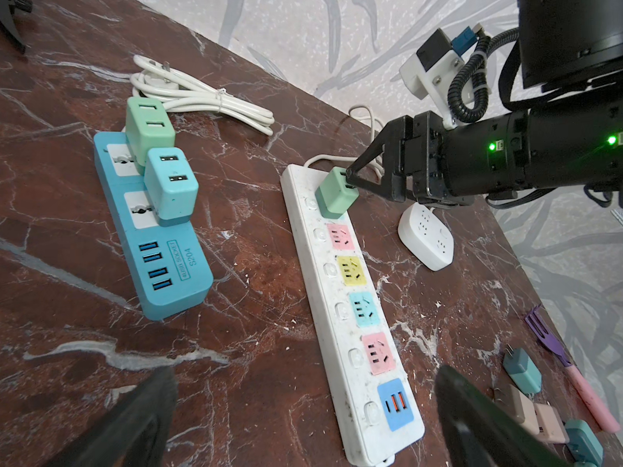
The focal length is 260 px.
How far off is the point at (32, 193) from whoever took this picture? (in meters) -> 0.204
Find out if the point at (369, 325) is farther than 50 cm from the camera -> no
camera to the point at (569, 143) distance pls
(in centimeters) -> 16.8
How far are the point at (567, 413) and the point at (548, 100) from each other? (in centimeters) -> 52.1
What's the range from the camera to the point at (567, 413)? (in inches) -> 17.6
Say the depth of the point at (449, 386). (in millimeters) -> 86
